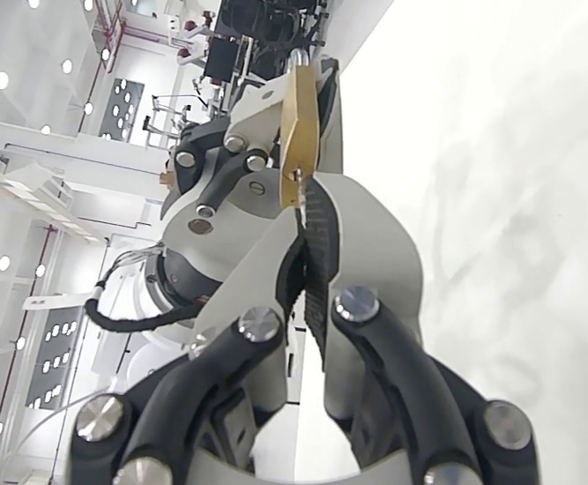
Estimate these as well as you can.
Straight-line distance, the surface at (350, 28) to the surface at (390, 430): 10.8 feet.
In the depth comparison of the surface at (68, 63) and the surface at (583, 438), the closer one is the surface at (583, 438).
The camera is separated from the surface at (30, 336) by 17.6 feet.
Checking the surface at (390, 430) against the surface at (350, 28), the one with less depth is the surface at (390, 430).
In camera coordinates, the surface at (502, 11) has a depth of 0.9 feet.
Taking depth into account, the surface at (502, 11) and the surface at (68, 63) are 20.8 feet apart.
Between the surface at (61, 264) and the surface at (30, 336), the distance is 3.3 feet.
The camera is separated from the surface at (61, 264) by 18.3 feet.
